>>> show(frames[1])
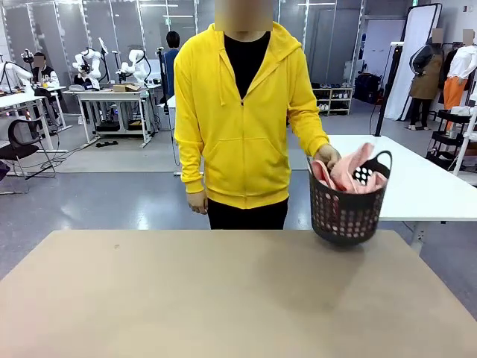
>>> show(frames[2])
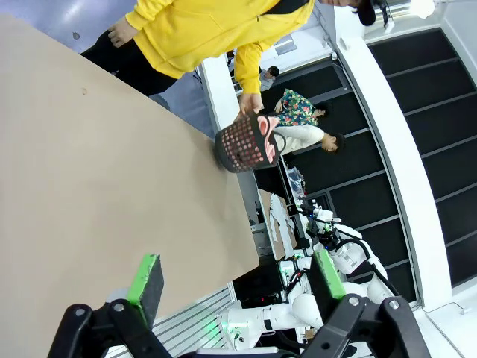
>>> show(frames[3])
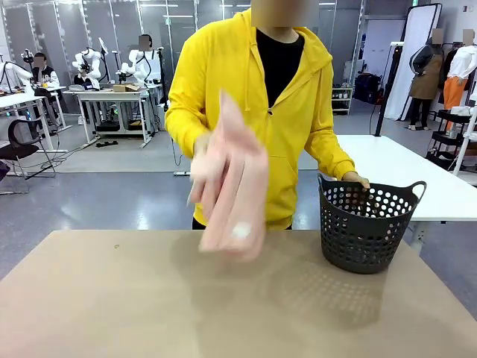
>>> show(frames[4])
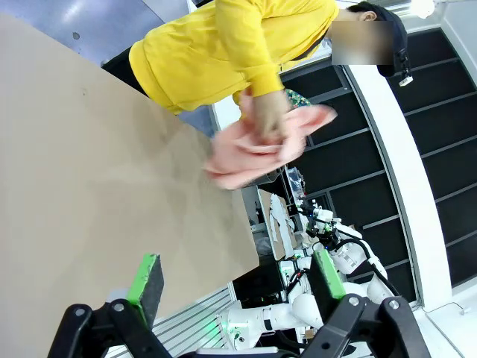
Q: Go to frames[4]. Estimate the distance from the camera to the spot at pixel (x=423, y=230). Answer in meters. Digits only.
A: 3.66
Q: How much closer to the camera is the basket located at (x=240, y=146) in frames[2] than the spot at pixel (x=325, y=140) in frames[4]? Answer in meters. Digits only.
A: 3.62
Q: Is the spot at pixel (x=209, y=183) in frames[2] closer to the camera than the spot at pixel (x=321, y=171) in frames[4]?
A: Yes
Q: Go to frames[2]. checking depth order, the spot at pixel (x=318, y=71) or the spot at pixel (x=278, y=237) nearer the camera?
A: spot at pixel (x=278, y=237)
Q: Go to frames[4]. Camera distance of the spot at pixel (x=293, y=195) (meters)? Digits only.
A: 4.37
